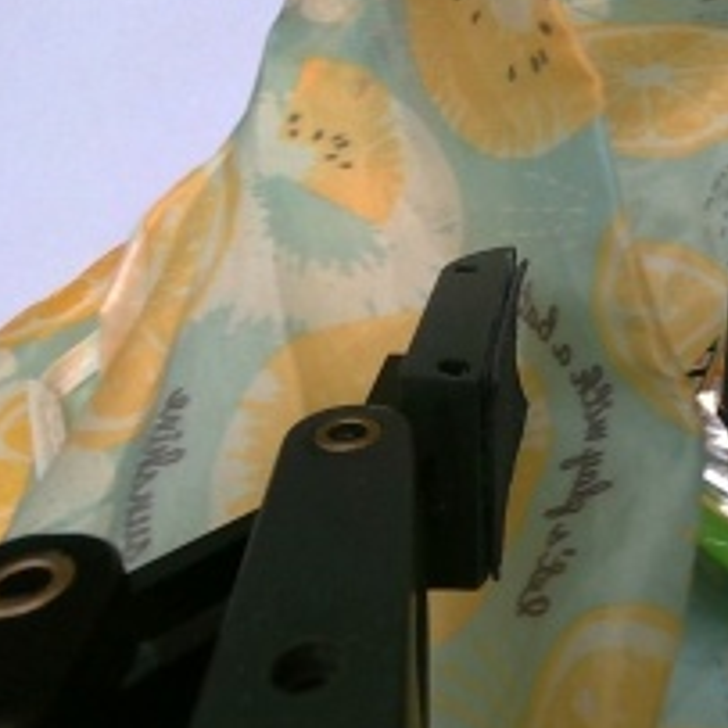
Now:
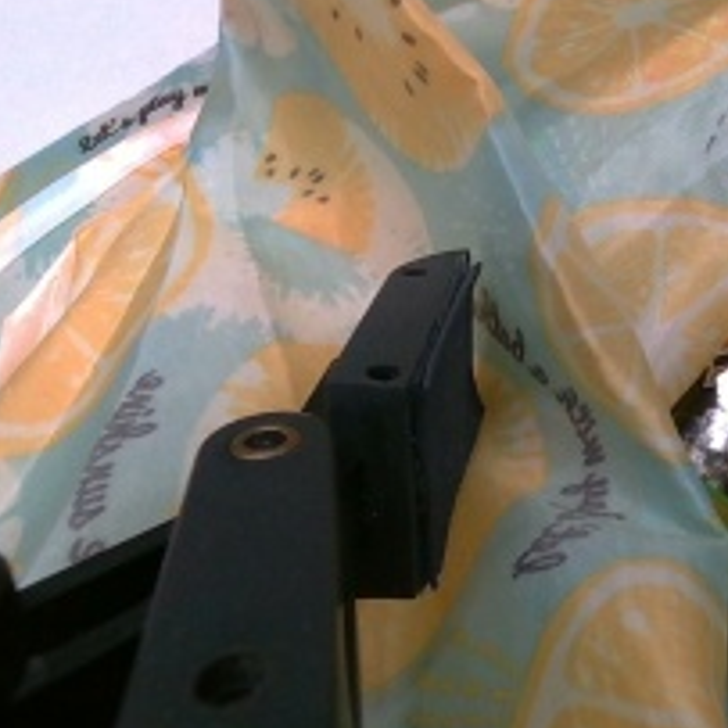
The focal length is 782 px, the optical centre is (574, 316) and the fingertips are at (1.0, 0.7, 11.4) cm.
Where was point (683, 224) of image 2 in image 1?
[679, 272]
